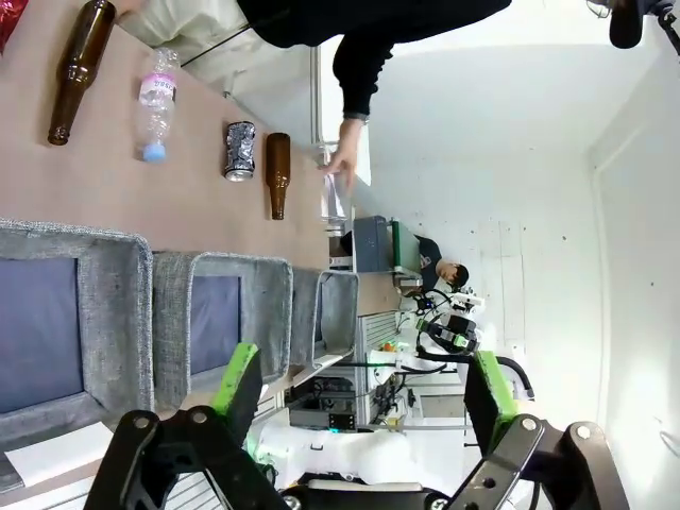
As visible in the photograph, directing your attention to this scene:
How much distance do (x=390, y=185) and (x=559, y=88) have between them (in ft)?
5.842

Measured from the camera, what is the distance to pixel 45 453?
26.0cm

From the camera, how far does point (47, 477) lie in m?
0.243

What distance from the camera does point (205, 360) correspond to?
0.593 meters

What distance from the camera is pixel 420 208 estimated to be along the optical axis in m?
3.307

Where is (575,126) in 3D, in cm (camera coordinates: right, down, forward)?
(169.8, -96.4, 230.6)

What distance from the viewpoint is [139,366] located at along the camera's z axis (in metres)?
0.375

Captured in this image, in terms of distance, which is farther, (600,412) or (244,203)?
(600,412)

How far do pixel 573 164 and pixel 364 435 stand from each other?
116.23 inches

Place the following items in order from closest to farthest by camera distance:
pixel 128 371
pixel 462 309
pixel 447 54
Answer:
1. pixel 128 371
2. pixel 462 309
3. pixel 447 54

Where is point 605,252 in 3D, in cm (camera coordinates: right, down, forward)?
(213.0, -6.7, 259.1)

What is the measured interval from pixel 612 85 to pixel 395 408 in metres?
2.400

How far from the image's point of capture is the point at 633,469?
186.0cm

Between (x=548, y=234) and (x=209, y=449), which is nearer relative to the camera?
(x=209, y=449)

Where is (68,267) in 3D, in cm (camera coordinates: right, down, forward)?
(-31.1, 0.8, 36.6)

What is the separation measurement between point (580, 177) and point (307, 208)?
279.7 cm

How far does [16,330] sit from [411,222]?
3.208 metres

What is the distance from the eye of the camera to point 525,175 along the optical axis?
9.689 feet

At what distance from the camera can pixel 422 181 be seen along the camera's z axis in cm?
330.0

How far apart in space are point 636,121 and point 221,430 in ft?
9.275

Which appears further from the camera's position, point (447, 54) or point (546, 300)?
point (546, 300)

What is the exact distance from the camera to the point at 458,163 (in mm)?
3170

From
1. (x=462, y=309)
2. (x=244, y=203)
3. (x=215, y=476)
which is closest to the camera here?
(x=215, y=476)
